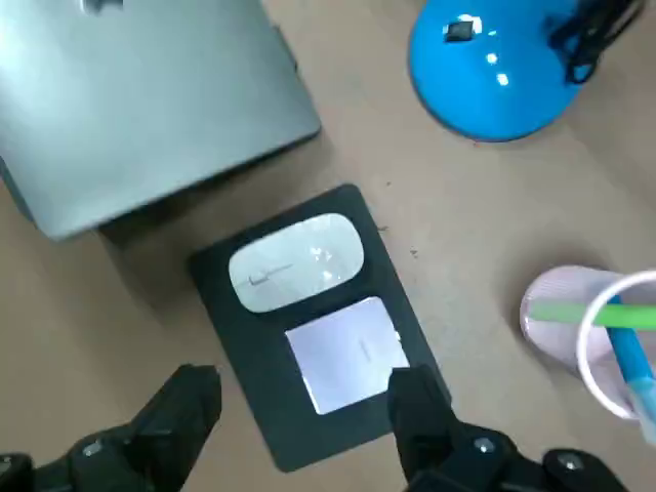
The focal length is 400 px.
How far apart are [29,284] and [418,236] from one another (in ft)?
1.137

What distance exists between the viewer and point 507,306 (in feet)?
1.052

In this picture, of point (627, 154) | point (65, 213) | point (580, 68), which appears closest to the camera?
point (65, 213)

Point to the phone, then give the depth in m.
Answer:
(345, 352), 0.332 m

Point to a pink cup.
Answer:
[589,332]

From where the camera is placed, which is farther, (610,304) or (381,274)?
(381,274)

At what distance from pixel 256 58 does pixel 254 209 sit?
11.7 centimetres

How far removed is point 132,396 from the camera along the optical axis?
0.348 m

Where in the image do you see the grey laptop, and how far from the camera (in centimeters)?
(145, 92), 27.9 centimeters

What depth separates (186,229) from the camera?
1.119 feet

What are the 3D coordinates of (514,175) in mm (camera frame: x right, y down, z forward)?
(147, -60, 318)

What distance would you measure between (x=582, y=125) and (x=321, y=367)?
288mm

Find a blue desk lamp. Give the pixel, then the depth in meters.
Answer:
(491, 62), 0.308 meters

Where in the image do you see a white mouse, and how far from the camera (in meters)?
(298,275), 0.309 meters

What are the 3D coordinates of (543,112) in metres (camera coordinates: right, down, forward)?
(0.164, -0.106, 0.303)

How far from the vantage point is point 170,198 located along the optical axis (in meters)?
0.342

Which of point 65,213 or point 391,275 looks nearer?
point 65,213

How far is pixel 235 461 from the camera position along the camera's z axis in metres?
0.342

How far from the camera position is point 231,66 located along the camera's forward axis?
29.6cm

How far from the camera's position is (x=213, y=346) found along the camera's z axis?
34.1 cm

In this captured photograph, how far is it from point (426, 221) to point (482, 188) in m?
0.052

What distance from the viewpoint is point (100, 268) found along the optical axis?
34.8 centimetres
